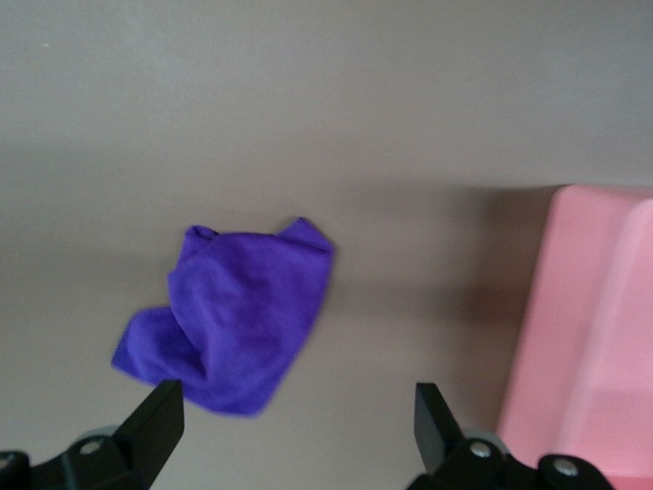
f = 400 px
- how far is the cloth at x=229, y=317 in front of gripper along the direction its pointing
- 159 mm
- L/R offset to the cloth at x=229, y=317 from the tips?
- Left by 70 mm
